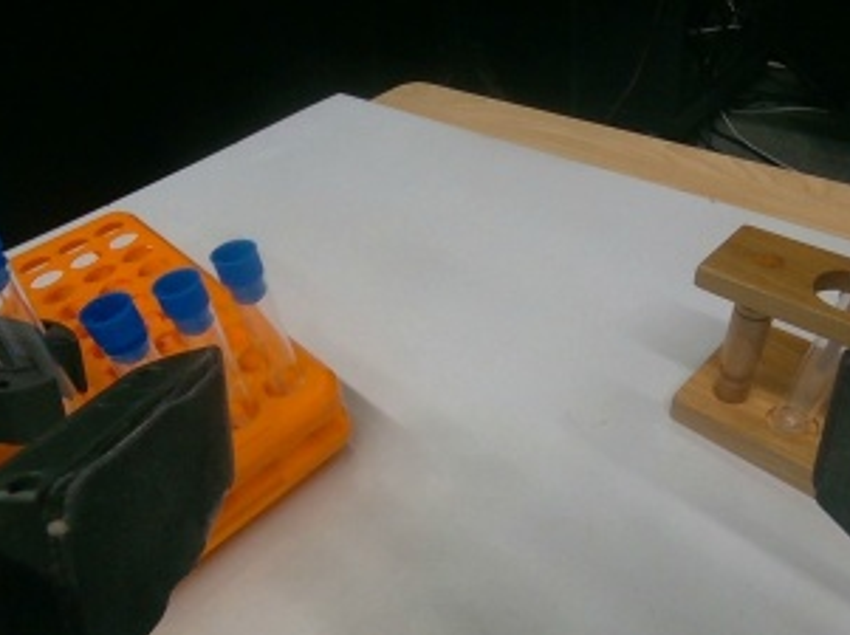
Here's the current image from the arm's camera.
Horizontal centring check: should the test tube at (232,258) move left or right, with the camera held still?
A. right B. left
Answer:
A. right
how far and which way, in camera directions (left/right, up/down, forward/back), is the test tube at (232,258) from the blue screw cap at (179,289)?
Answer:
13 millimetres to the right / 12 millimetres up / 12 millimetres forward.
is the blue screw cap at (179,289) less than 30 millimetres across
A. Yes B. No
Answer:
A. Yes
